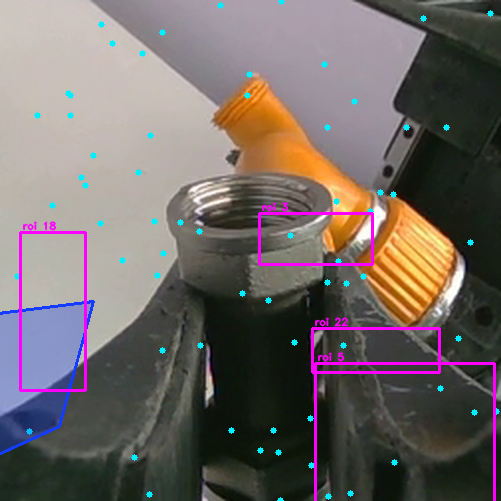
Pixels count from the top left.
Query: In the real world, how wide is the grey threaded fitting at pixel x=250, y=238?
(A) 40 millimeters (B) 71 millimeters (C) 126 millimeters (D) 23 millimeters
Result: (D) 23 millimeters
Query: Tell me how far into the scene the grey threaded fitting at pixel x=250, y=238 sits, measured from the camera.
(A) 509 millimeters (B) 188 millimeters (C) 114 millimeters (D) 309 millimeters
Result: (C) 114 millimeters
